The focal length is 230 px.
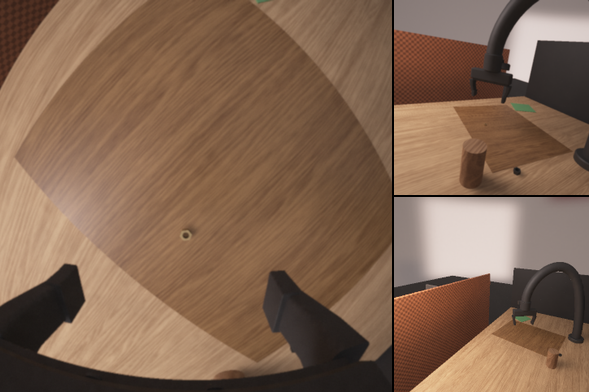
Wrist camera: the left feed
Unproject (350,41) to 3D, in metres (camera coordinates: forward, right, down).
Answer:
(0.173, 0.173, -0.171)

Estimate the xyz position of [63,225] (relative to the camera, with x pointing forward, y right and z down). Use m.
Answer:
(0.209, -0.137, 0.031)

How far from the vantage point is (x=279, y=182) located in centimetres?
20.3

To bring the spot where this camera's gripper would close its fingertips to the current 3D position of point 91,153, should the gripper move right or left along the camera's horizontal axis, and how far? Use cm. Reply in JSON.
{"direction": "left", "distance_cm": 8.3}

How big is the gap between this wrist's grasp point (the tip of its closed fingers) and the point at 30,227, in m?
0.198

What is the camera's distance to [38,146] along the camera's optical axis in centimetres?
19.1

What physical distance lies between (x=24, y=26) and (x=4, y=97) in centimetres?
32.2

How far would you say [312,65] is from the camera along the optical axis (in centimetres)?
18.0

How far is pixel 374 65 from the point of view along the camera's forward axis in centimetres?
17.8

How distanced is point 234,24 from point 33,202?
0.271 m

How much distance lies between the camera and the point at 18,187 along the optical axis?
199 millimetres

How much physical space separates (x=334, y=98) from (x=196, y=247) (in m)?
0.203

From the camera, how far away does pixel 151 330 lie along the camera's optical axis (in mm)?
238

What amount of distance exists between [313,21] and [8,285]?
49.5 centimetres

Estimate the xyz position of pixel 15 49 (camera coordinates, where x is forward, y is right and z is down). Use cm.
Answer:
(32.5, -40.0, -33.0)

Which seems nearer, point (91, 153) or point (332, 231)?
point (91, 153)

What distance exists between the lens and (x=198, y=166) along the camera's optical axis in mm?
199

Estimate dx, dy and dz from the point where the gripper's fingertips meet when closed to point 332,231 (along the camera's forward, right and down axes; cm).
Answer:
(10.4, 16.0, -1.3)

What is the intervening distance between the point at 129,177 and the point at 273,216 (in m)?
0.138

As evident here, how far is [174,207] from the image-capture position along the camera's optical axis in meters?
0.206

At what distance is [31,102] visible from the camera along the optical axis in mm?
181

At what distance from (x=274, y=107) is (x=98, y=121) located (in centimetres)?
16.0
